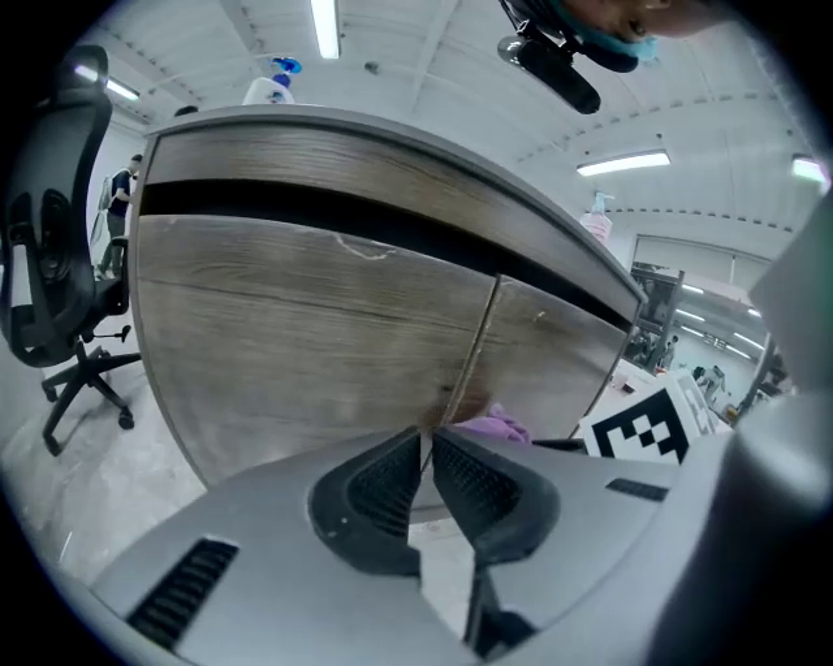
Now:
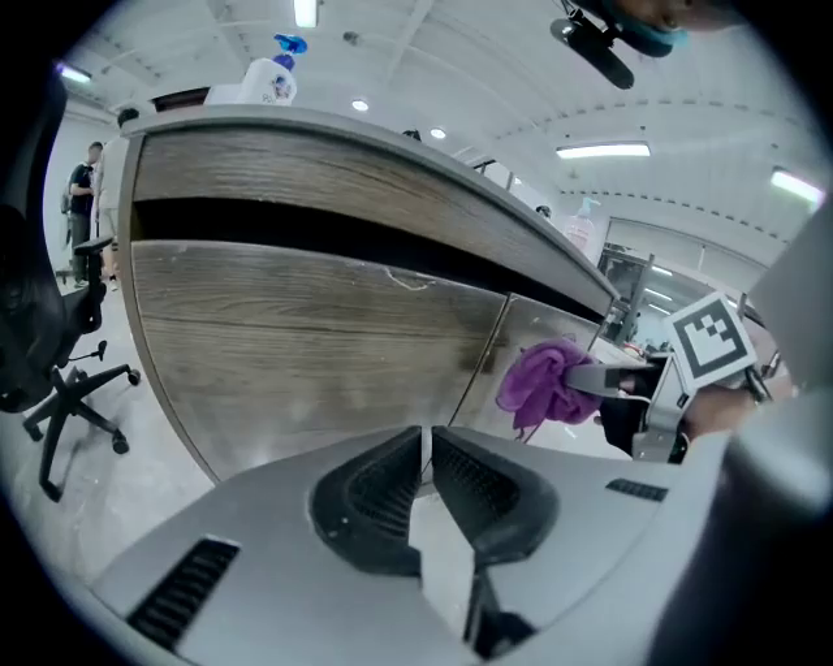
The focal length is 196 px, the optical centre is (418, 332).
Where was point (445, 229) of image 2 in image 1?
[409, 194]
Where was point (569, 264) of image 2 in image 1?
[577, 247]
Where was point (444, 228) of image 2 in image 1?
[407, 193]
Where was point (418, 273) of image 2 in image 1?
[381, 241]
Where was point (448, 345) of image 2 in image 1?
[425, 331]
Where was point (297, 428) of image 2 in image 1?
[261, 409]
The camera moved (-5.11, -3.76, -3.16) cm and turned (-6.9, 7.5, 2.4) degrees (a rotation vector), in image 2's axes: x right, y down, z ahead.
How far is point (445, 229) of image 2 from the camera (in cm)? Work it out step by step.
Same point in image 1: (409, 194)
Lens distortion: too large to triangulate
Estimated depth ≈ 15.1 cm
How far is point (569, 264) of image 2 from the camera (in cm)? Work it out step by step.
Same point in image 1: (577, 247)
Lens distortion: too large to triangulate
Estimated depth ≈ 23.1 cm
